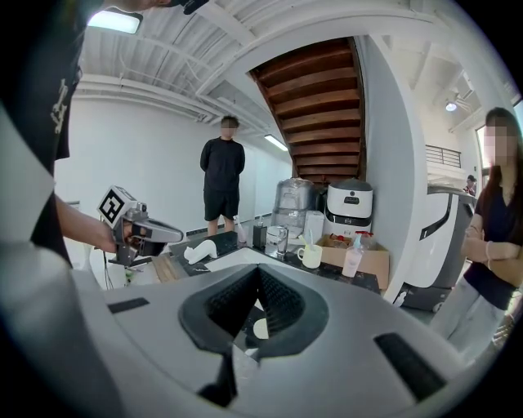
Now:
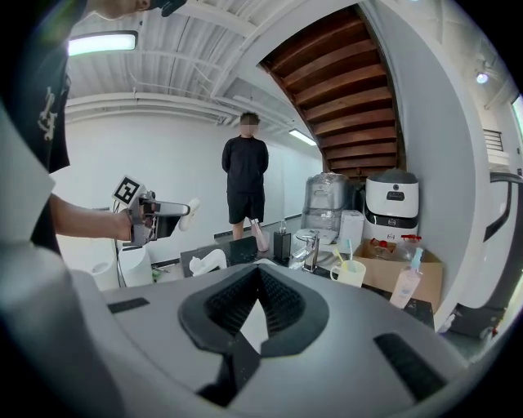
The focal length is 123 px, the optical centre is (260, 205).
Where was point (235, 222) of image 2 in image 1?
[211, 219]
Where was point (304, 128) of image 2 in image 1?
[278, 135]
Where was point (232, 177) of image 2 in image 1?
[210, 176]
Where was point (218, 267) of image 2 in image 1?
[209, 255]
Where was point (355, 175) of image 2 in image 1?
[319, 180]
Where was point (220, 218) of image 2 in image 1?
[194, 215]
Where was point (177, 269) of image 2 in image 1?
[150, 267]
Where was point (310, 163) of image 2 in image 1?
[280, 166]
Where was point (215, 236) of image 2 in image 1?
[187, 234]
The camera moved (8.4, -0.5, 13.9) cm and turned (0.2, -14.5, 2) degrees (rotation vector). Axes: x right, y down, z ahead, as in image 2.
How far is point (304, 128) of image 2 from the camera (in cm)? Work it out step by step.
In image 1: (278, 135)
Lens distortion: too large to triangulate
Depth by eye ≈ 290.8 cm
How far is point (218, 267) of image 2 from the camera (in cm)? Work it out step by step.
In image 1: (209, 255)
Lens distortion: too large to triangulate
Depth by eye ≈ 48.2 cm
